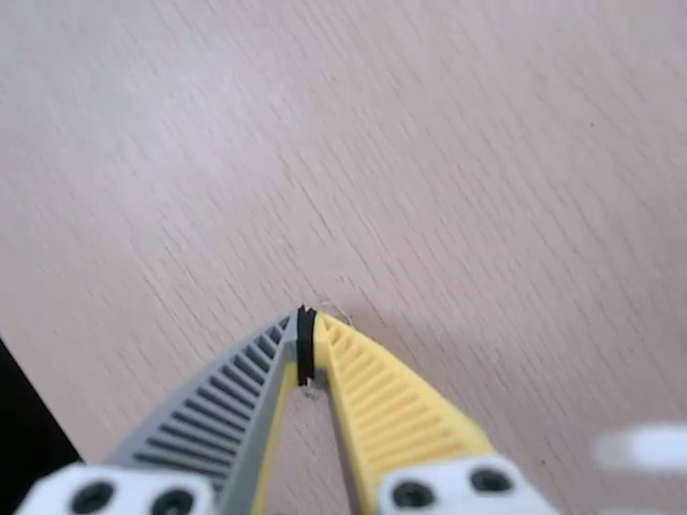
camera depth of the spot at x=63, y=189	14.2 centimetres
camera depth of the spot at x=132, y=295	14.4 centimetres
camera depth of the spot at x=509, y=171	12.6 centimetres
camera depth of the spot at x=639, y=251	12.5 centimetres
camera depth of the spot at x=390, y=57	12.6 centimetres
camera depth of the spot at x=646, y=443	13.1 centimetres
